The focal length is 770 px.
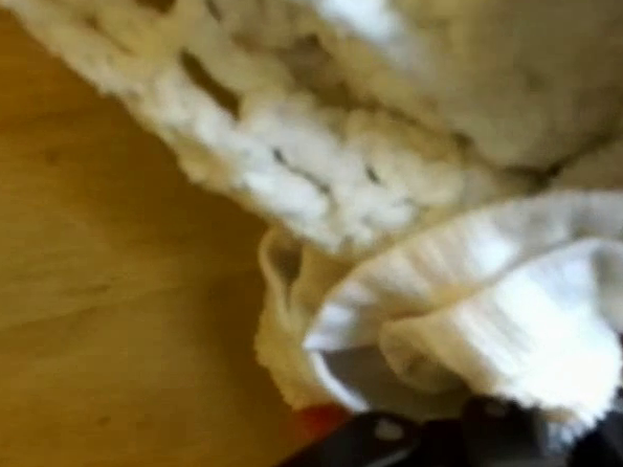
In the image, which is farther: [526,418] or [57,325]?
[57,325]

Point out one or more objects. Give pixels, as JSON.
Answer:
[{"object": "white towel", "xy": [547, 60]}]

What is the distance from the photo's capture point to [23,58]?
0.132 m

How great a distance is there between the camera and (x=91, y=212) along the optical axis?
14.8 centimetres

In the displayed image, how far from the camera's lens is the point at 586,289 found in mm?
119

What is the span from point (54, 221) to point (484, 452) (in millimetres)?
90

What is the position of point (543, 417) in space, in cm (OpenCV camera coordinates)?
(3.9, 3.1, 12.3)

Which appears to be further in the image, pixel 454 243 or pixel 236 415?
pixel 236 415

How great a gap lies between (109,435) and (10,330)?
0.035 meters

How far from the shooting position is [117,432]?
179 mm

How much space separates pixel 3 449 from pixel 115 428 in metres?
0.025

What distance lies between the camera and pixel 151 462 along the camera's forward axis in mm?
185

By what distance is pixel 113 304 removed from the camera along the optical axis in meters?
0.160

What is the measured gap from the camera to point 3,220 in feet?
0.484

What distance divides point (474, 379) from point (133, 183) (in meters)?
0.071

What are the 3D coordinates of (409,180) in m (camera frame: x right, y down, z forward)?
(0.016, -0.008, 0.123)

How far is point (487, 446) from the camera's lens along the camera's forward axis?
111mm

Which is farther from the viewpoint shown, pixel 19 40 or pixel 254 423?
pixel 254 423
